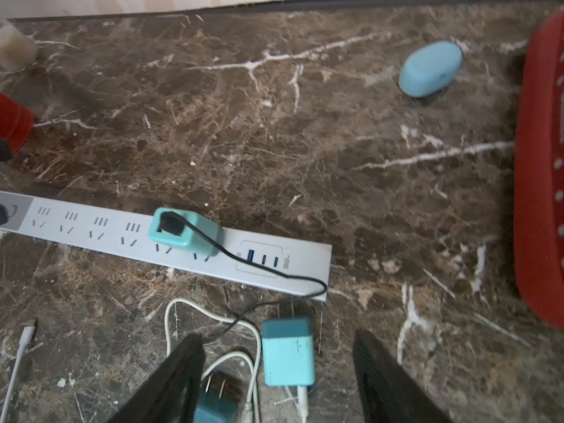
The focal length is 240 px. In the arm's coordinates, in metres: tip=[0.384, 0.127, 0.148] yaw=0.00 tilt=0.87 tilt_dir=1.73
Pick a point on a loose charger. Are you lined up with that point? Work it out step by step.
Loose charger: pixel (289, 352)
Spot straight below the gripper: (303, 330)
Error right in the picture ≈ -0.011 m
Error up in the picture ≈ -0.016 m
Picture right, in the arm's axes = (cos(yaw), sin(yaw)) = (cos(0.00), sin(0.00)) = (1.000, 0.000)
Picture up, in the arm's axes = (-sin(yaw), cos(yaw)) = (0.000, 1.000)
Move = error right * picture right + error up * picture up = -0.011 * (1.000, 0.000) + (-0.016) * (0.000, 1.000) = (-0.011, -0.016) m
New position = tip + move = (0.384, 0.127) + (-0.011, -0.016) = (0.373, 0.111) m
Length of the move = sqrt((-0.011)^2 + (-0.016)^2) = 0.019 m
Lined up (within 0.02 m)? 0.019 < 0.02, so yes
